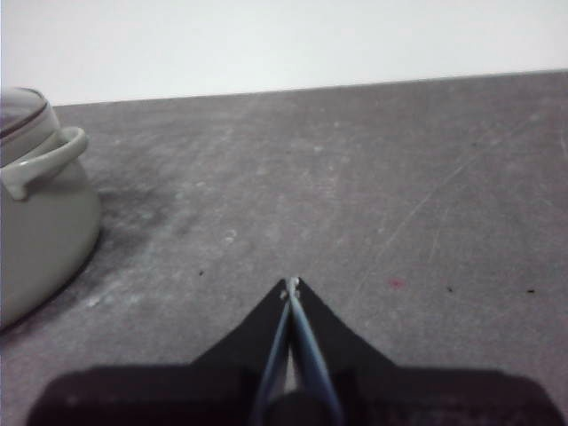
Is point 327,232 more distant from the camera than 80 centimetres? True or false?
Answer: False
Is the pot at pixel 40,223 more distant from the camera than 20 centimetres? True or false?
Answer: True
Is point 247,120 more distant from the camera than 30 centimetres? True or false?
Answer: True
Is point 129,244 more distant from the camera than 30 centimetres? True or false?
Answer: True
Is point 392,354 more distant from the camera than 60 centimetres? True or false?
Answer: False
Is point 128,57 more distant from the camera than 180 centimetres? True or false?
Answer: False
